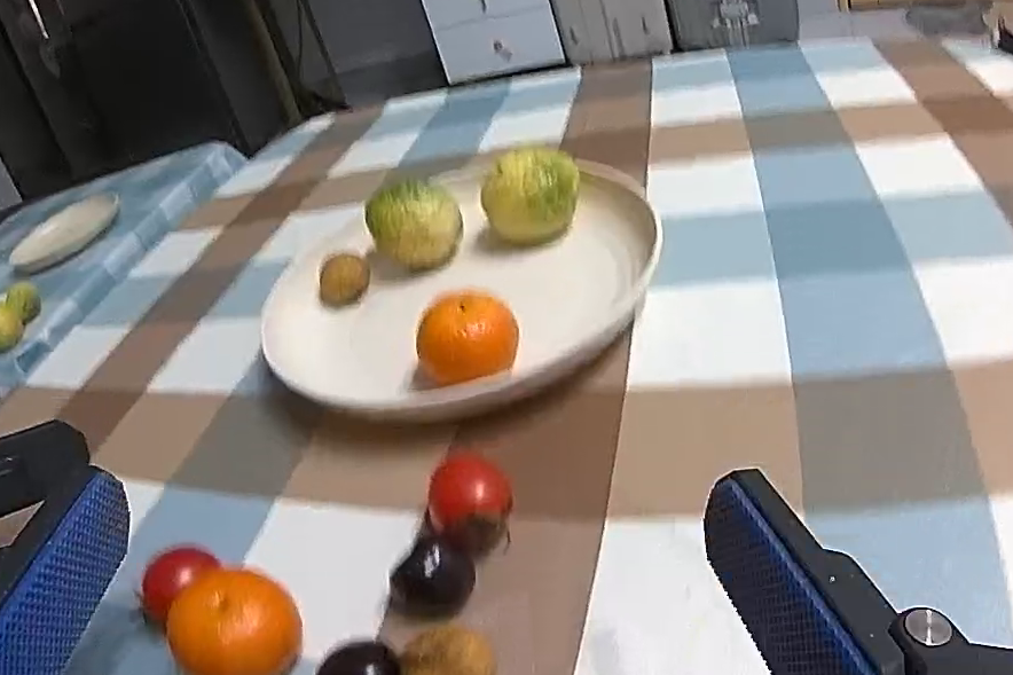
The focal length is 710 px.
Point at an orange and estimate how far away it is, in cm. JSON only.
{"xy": [468, 336], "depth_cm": 27.1}
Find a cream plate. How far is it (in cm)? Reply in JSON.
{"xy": [597, 208], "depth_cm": 36.0}
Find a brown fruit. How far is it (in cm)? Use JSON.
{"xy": [448, 666], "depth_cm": 16.7}
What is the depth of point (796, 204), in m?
0.326
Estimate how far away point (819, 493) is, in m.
0.191
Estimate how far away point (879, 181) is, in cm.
31.7
